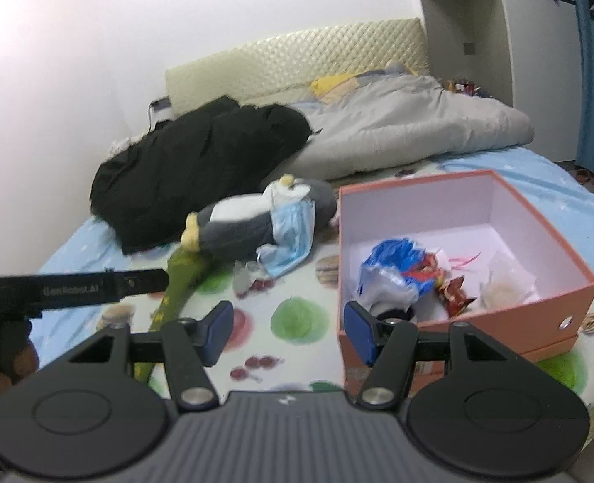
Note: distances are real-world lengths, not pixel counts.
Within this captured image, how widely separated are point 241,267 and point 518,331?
47.1 cm

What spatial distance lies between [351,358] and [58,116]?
6.426ft

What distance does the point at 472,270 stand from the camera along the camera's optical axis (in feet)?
1.482

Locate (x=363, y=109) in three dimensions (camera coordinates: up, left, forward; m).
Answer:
(0.523, -0.268, 1.125)

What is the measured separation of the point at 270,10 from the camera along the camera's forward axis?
1.627 meters

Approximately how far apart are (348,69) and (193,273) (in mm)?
1744

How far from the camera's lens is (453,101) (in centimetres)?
107.2

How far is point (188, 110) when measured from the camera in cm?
194.6

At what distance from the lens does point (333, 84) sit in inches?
61.40

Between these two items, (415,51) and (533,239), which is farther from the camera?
(415,51)

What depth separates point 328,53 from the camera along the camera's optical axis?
1.717 meters

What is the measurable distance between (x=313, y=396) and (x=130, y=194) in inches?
32.18

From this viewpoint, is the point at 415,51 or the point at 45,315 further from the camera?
the point at 415,51

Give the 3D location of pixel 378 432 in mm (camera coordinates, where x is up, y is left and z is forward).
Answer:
(-34, -15, 46)

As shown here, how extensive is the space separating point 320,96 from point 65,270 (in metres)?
1.448

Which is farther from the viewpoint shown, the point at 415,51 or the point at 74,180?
the point at 415,51

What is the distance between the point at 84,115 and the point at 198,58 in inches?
34.61

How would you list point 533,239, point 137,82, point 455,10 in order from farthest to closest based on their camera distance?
point 137,82 > point 455,10 > point 533,239

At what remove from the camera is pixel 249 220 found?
1.910ft

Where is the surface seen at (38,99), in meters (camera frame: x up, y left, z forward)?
(0.778, 1.430, 1.117)

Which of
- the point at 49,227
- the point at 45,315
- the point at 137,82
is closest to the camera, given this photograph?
the point at 45,315

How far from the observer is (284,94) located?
6.117 feet

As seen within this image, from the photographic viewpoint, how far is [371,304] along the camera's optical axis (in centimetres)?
38.2
